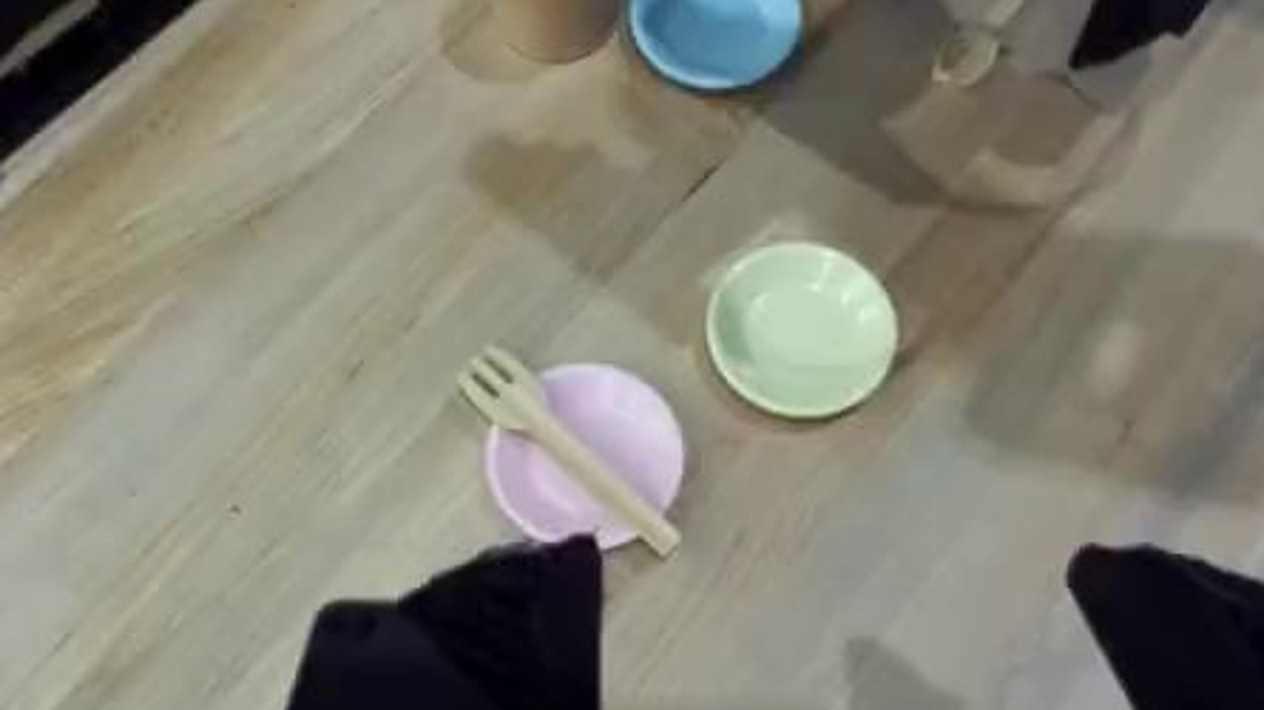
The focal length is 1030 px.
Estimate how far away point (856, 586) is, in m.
0.411
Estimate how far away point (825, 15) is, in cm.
49.1
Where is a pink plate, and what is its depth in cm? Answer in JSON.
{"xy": [609, 410], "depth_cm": 42.5}
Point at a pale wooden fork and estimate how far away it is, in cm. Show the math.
Pixel: (504, 387)
Opposite edges: (474, 360), (669, 555)
Apparent size = sqrt((669 - 474)^2 + (555 - 360)^2) = 276 px
Physical size: about 11.3 cm
Distance from the camera = focal length * physical size / apparent size = 1030 * 11.3 / 276 = 42.2 cm
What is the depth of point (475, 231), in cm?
45.5
